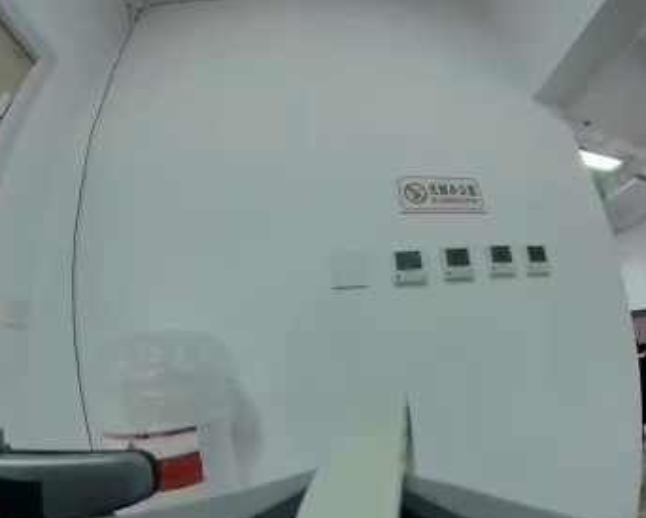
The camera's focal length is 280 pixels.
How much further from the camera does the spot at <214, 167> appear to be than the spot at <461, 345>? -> 0.21 meters
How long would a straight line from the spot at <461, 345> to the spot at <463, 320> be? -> 0.06 meters
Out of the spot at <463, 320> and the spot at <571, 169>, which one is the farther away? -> the spot at <571, 169>
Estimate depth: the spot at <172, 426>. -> 0.38 meters
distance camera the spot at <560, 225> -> 0.74 meters
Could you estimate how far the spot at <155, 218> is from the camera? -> 0.78 meters
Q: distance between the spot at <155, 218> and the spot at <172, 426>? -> 0.60 meters
